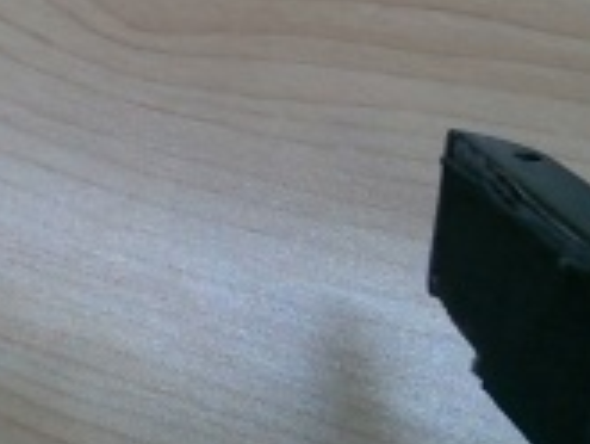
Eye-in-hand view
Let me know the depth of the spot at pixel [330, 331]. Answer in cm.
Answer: ~13.6 centimetres.
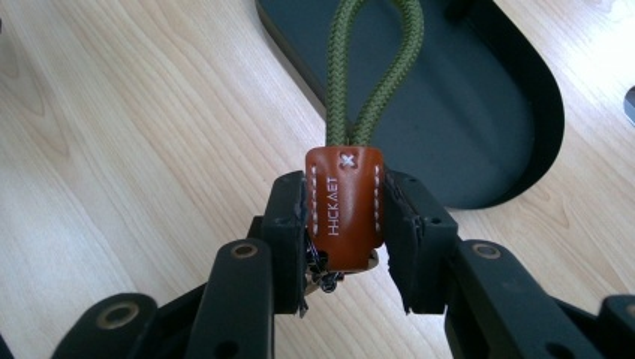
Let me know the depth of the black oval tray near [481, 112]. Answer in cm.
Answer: ~26.8 centimetres.
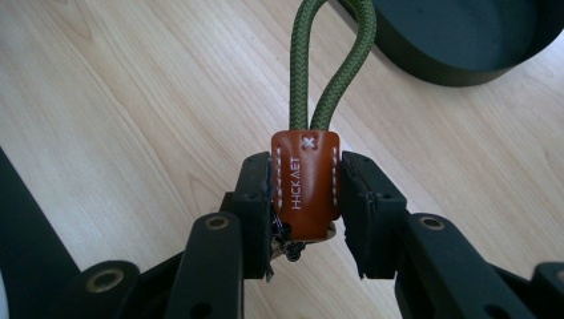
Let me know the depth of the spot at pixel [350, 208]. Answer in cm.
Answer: ~8.9 centimetres.
